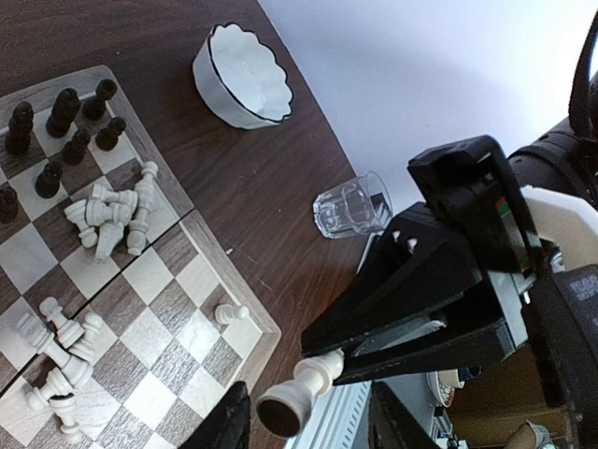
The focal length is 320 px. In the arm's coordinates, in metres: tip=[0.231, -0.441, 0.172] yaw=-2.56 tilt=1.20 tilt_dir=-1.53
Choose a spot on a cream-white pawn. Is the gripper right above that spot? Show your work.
Cream-white pawn: at (285, 406)
Where the gripper would land: (311, 397)
Error right in the picture ≈ -0.009 m
Error up in the picture ≈ -0.003 m
Picture right, in the arm's axes = (cos(yaw), sin(yaw)) = (cos(-2.56), sin(-2.56)) = (-0.836, -0.549)
Picture up, in the arm's axes = (-sin(yaw), cos(yaw)) = (0.549, -0.836)
Move = error right × picture right + error up × picture up = -0.009 × (-0.836, -0.549) + (-0.003) × (0.549, -0.836) = (0.006, 0.007) m
Target = tip + move = (0.231, -0.441) + (0.006, 0.007) = (0.237, -0.434) m
Length of the move = √(0.006² + 0.007²) = 0.009 m
Lined up (within 0.02 m)? 0.009 < 0.02, so yes
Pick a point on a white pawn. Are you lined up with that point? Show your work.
White pawn: at (69, 331)
Where the gripper would land: (311, 397)
Error right in the picture ≈ -0.053 m
Error up in the picture ≈ 0.017 m
Picture right, in the arm's axes = (cos(yaw), sin(yaw)) = (cos(-2.56), sin(-2.56)) = (-0.836, -0.549)
Picture up, in the arm's axes = (-sin(yaw), cos(yaw)) = (0.549, -0.836)
Move = error right × picture right + error up × picture up = -0.053 × (-0.836, -0.549) + 0.017 × (0.549, -0.836) = (0.054, 0.015) m
Target = tip + move = (0.231, -0.441) + (0.054, 0.015) = (0.285, -0.426) m
Length of the move = √(0.054² + 0.015²) = 0.056 m
Lined up (within 0.02 m)? 0.056 ≥ 0.02, so no
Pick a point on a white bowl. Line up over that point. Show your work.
White bowl: at (239, 79)
Where the gripper would land: (311, 397)
Error right in the picture ≈ 0.035 m (measured parallel to the ground, though from here the point appears left of the landing spot)
Error up in the picture ≈ 0.343 m
Picture right, in the arm's axes = (cos(yaw), sin(yaw)) = (cos(-2.56), sin(-2.56)) = (-0.836, -0.549)
Picture up, in the arm's axes = (-sin(yaw), cos(yaw)) = (0.549, -0.836)
Move = error right × picture right + error up × picture up = 0.035 × (-0.836, -0.549) + 0.343 × (0.549, -0.836) = (0.159, -0.306) m
Target = tip + move = (0.231, -0.441) + (0.159, -0.306) = (0.390, -0.747) m
Length of the move = √(0.159² + (-0.306)²) = 0.345 m
Lined up before moving (within 0.02 m)? 0.345 ≥ 0.02, so no
